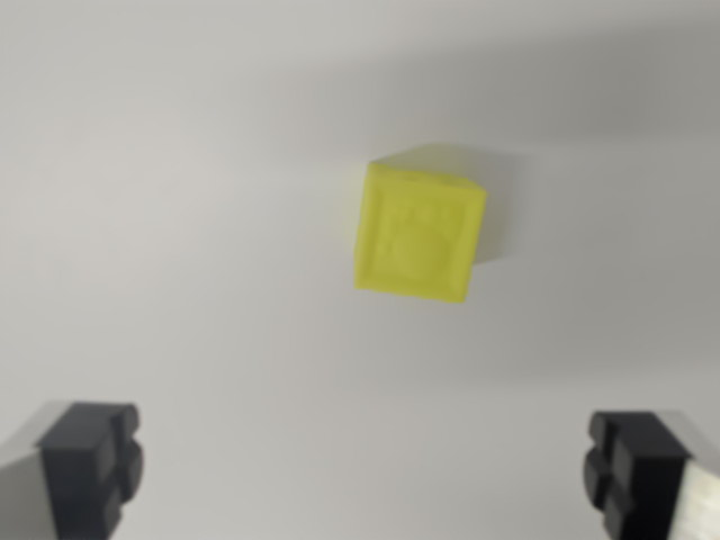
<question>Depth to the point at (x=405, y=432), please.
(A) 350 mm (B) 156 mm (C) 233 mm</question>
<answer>A</answer>
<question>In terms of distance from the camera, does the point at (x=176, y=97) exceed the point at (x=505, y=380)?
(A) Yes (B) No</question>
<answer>B</answer>
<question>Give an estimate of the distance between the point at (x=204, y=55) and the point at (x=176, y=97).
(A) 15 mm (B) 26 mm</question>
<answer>B</answer>
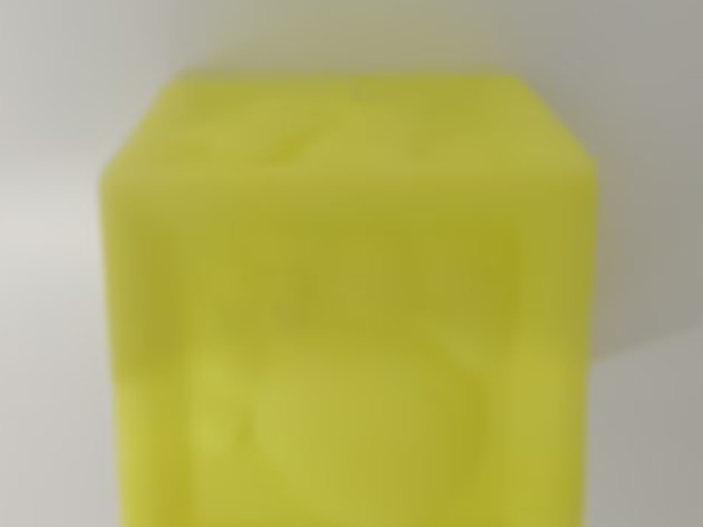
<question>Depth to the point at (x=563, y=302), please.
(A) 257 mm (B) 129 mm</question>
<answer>B</answer>
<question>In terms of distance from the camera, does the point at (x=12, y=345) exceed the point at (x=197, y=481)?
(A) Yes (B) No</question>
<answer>A</answer>
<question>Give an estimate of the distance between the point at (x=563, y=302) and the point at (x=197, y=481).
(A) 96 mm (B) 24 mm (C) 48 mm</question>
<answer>C</answer>
